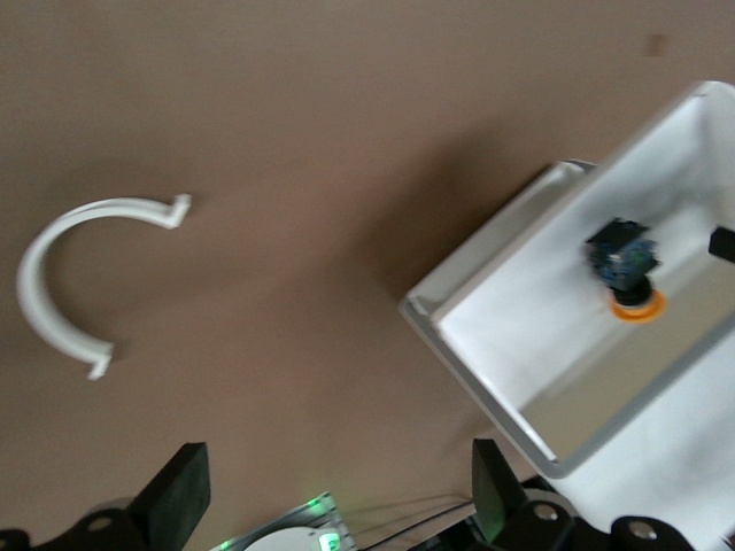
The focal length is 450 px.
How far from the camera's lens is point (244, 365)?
0.505 meters

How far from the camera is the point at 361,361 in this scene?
567mm

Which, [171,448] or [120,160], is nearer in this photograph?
[120,160]

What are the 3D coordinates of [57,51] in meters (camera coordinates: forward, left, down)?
(0.328, 0.233, -0.170)

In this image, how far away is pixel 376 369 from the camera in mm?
582

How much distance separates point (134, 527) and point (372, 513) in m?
0.689

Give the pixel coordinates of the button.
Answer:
(626, 268)

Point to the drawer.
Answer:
(517, 346)

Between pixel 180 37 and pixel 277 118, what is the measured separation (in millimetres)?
97

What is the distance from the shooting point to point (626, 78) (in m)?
0.530

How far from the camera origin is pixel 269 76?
388 millimetres

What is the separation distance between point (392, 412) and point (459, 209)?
299 mm

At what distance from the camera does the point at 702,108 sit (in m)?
0.312

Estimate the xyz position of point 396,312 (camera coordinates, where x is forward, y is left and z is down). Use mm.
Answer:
(555, -32, 40)

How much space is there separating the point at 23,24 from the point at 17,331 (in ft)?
0.834

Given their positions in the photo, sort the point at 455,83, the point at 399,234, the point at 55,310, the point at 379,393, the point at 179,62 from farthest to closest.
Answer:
the point at 379,393
the point at 399,234
the point at 455,83
the point at 55,310
the point at 179,62

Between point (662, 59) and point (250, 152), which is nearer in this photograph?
point (250, 152)

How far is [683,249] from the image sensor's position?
1.230 feet

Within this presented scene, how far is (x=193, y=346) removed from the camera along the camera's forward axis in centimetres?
47.2
